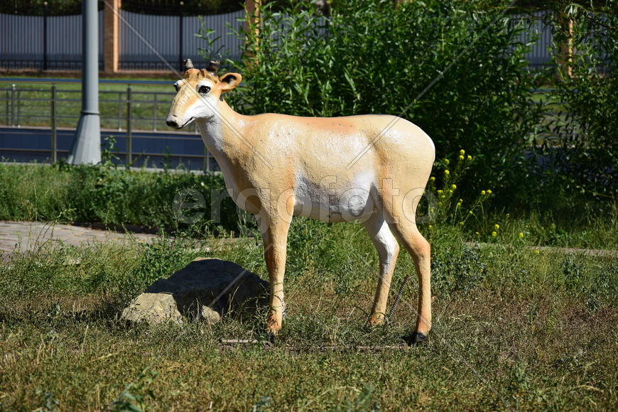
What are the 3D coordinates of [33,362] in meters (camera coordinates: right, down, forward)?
(-1.59, 0.91, 8.23)

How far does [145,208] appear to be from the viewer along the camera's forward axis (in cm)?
1789

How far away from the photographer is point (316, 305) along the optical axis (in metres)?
11.4

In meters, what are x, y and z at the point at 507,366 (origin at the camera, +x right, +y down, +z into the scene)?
(1.25, 1.00, 8.94)

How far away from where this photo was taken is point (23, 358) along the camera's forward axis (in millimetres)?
8336

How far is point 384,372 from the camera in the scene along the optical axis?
27.8 ft

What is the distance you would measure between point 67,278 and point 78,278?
0.11 m

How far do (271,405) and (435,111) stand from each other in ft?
33.6

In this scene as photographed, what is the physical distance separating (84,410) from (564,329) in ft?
15.0

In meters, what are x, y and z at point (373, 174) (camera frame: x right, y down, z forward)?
(0.45, -0.22, 9.82)

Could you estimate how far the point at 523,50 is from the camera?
1686 centimetres

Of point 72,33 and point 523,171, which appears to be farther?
point 72,33

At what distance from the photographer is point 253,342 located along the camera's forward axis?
9531mm

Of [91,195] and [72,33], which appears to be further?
[72,33]

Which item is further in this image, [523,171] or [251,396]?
[523,171]

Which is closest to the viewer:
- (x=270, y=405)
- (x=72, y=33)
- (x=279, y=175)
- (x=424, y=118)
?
(x=270, y=405)

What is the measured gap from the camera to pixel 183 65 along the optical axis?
994 centimetres

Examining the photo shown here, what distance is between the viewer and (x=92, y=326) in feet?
32.6

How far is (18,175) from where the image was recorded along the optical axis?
19547 mm

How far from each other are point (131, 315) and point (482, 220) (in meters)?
7.76

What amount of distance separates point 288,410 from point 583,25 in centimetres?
1076

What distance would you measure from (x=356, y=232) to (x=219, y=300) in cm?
444

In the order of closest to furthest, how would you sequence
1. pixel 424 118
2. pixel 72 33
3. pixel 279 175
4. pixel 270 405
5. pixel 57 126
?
pixel 270 405
pixel 279 175
pixel 424 118
pixel 57 126
pixel 72 33
